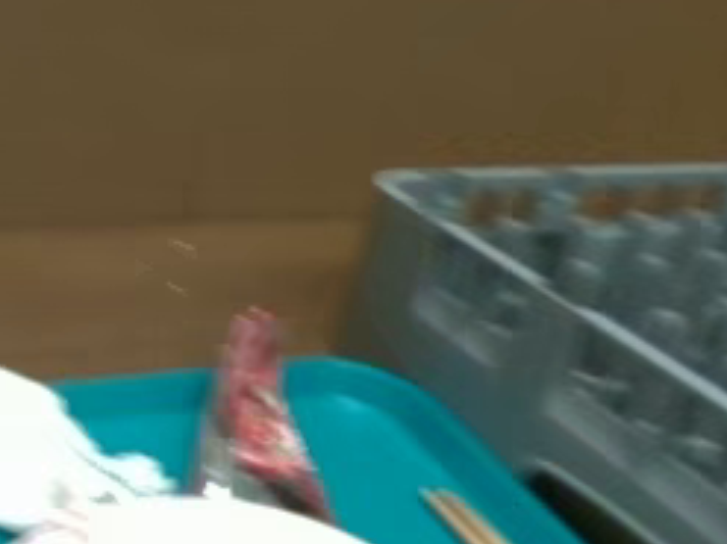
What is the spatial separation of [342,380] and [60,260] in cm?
20.8

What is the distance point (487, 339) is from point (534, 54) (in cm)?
39.2

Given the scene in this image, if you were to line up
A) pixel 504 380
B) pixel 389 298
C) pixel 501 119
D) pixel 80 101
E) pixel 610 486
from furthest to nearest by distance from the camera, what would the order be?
pixel 501 119 > pixel 80 101 > pixel 389 298 > pixel 504 380 > pixel 610 486

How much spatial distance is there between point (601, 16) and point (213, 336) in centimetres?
45.8

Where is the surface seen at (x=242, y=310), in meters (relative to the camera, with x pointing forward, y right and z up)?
(0.578, -0.074, -0.023)

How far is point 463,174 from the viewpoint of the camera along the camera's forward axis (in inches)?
22.67

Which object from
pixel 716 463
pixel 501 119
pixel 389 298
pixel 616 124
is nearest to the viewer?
pixel 716 463

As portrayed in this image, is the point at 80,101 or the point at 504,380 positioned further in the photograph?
the point at 80,101

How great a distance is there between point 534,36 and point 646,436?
0.46 metres

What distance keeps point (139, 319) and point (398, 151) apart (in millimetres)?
297

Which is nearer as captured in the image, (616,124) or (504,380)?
(504,380)

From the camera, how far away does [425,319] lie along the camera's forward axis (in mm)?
501

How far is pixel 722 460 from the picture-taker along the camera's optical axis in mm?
382

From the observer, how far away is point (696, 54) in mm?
892

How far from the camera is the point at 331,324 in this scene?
585mm

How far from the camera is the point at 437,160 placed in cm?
78.9

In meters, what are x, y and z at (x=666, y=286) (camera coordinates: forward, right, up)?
(0.691, 0.205, -0.010)

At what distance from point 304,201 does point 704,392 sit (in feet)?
1.34

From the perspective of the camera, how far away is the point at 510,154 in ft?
2.72

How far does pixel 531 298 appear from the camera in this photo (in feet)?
1.47

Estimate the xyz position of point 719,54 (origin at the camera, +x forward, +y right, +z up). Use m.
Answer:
(0.906, 0.314, 0.194)

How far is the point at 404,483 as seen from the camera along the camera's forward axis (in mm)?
448

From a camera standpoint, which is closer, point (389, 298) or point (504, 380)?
point (504, 380)
